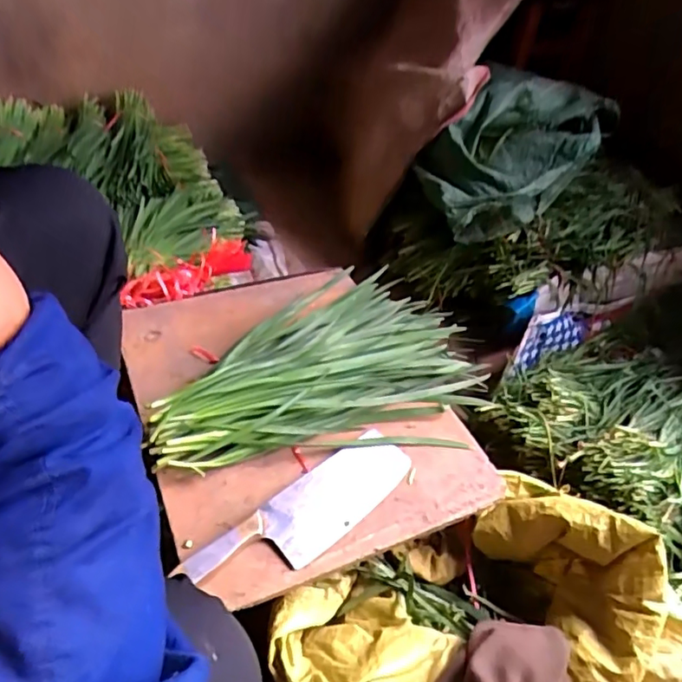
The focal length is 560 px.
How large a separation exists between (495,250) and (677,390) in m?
0.422

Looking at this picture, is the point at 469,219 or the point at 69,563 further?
the point at 469,219

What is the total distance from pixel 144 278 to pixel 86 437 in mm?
613

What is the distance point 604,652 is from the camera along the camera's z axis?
0.518 m

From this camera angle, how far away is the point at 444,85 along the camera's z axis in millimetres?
1075

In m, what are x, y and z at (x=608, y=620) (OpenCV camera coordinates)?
(0.255, 0.267, 0.535)

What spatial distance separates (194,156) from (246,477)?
0.992 meters

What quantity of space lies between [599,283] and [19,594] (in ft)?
3.730

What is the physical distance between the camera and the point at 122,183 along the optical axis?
110.7 cm

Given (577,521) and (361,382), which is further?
(361,382)

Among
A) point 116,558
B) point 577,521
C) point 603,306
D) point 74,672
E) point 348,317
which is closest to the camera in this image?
point 74,672

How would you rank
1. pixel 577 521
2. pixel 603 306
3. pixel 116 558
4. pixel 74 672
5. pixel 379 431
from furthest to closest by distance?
pixel 603 306 → pixel 379 431 → pixel 577 521 → pixel 116 558 → pixel 74 672

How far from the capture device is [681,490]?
0.793 metres

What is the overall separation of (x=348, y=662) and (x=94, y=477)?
38.0 cm

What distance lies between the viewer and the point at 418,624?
55.8cm

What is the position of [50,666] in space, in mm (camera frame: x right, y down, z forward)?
(-106, 119, 205)

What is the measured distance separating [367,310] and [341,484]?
274mm

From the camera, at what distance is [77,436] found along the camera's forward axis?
0.244 m

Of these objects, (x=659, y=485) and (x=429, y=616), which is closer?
(x=429, y=616)

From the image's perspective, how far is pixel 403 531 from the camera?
567 millimetres

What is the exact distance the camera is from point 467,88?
44.16 inches

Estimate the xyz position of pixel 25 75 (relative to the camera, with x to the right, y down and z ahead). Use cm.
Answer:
(-73.5, -61.7, 131.8)

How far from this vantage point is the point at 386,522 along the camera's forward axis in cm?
57.2
